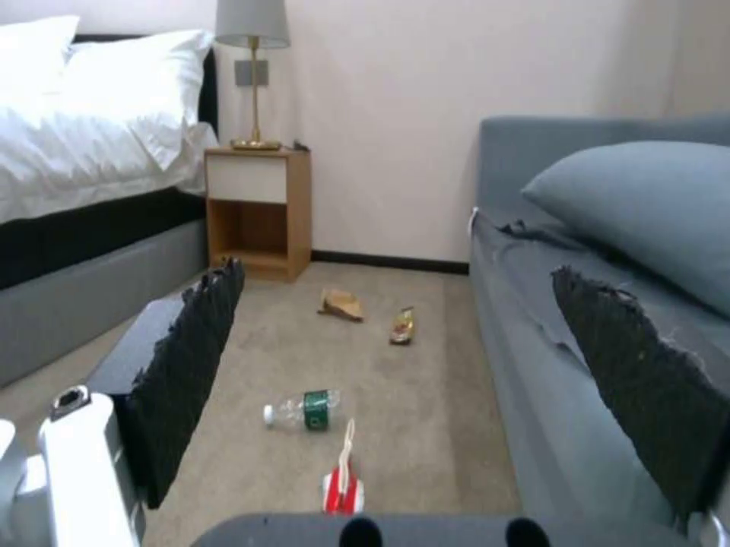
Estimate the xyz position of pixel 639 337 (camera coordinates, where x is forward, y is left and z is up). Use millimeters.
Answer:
(85, -64, -11)

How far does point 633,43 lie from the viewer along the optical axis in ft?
5.136

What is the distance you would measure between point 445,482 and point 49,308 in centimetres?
111.6

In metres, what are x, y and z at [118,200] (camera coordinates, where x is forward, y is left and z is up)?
(1.273, 0.856, 0.192)

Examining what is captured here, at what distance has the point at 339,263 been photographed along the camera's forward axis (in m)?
2.000

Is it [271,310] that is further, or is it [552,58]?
[552,58]

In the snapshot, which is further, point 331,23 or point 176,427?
point 331,23

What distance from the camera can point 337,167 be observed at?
6.264 ft

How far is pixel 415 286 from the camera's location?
173.4 centimetres

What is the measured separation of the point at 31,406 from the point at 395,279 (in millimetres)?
1341

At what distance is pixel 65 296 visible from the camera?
1075mm

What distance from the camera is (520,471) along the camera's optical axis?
0.718 metres

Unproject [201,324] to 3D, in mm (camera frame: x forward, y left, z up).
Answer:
(91, 40, -9)

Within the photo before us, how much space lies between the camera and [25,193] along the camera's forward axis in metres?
0.927

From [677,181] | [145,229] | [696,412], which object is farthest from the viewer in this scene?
[145,229]

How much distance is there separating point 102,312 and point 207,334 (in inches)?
54.05

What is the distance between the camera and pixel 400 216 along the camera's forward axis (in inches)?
74.70

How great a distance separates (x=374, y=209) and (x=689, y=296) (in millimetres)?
1390

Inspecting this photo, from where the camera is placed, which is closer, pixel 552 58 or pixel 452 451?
pixel 452 451

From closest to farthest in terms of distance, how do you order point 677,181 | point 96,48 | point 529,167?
point 677,181, point 529,167, point 96,48

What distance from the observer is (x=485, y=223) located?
1.243 m

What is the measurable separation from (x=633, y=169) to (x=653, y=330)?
0.902 meters

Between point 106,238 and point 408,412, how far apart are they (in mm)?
1082
